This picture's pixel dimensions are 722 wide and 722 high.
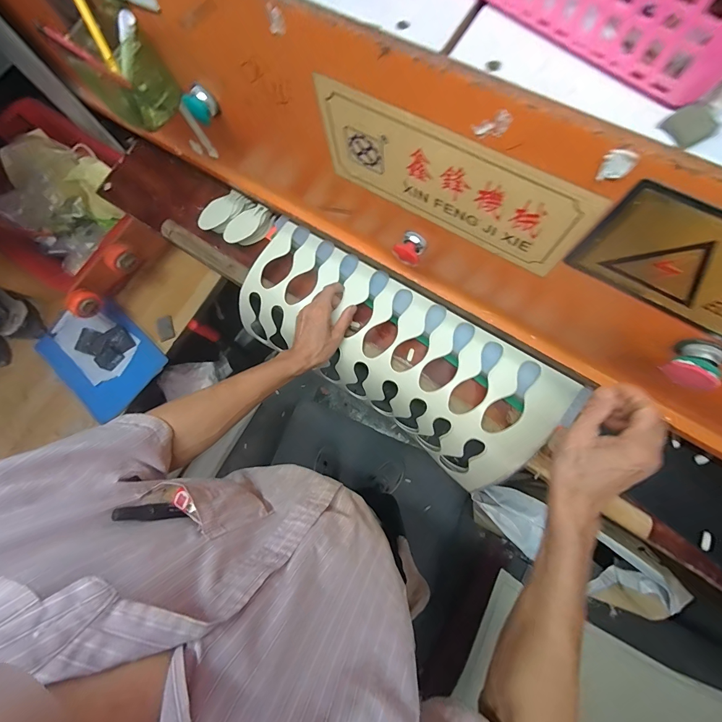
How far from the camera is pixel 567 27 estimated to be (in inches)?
8.80

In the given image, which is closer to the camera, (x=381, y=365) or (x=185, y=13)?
(x=185, y=13)

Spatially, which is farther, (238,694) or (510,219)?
(510,219)

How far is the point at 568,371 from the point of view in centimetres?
47.5

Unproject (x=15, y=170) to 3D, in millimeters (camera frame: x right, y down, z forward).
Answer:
(-908, -501, 902)

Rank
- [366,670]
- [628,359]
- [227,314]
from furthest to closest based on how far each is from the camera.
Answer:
[227,314], [628,359], [366,670]

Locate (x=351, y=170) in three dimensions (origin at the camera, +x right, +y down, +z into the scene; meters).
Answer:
(-0.011, -0.218, 0.393)

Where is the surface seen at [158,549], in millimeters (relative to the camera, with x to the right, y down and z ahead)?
(-153, 142, 260)

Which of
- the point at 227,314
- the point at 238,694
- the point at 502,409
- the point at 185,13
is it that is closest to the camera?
the point at 238,694

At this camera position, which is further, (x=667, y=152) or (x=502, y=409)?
(x=502, y=409)

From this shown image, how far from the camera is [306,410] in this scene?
154.8 cm

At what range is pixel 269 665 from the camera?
21.2cm

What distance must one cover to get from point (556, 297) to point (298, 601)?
20.83 inches

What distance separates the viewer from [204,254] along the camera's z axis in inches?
26.73

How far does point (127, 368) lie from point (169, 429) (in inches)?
24.08

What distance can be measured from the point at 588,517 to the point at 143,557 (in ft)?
1.293

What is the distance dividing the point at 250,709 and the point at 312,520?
16.3cm

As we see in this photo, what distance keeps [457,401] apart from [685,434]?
29.6 centimetres

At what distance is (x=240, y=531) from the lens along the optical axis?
0.318 meters

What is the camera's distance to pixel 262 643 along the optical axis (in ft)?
0.715

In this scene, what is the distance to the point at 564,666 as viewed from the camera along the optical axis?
12.32 inches

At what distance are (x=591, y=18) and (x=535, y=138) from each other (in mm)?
65

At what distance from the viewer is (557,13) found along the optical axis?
22.1 centimetres
